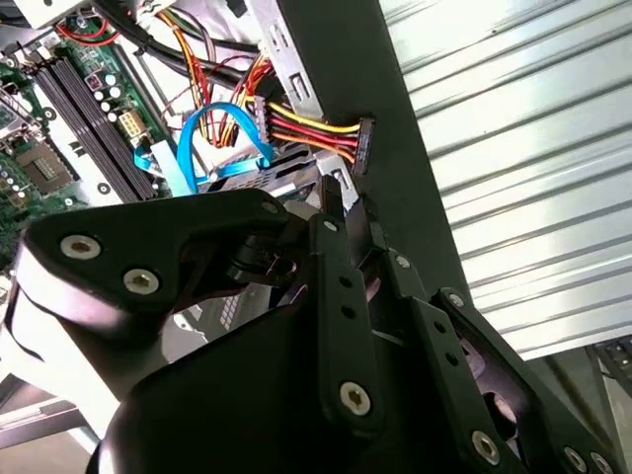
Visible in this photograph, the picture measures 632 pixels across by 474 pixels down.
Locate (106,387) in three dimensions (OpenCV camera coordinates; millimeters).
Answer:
(-34, 25, 63)

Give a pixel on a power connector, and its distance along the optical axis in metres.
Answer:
(362, 143), 0.160 metres

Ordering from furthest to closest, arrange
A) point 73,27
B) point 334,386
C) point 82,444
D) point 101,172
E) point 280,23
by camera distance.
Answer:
point 82,444 → point 101,172 → point 73,27 → point 280,23 → point 334,386

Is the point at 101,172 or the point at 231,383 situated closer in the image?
the point at 231,383

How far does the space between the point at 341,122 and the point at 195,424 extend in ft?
0.464

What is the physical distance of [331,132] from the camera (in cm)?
16.9

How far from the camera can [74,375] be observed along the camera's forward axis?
0.068m

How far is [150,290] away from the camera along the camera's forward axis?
0.229 ft

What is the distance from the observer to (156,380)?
0.200ft

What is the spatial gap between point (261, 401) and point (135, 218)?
0.151 ft

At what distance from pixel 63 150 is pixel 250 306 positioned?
8.69 inches

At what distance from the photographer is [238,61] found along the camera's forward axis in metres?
0.313

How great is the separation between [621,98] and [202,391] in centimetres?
40.3

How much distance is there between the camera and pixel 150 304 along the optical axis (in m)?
0.067

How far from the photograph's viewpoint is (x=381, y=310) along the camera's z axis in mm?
114

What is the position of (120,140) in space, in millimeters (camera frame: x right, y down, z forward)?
(-165, -81, 331)

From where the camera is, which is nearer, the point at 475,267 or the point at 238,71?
the point at 238,71

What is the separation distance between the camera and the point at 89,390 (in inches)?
2.61
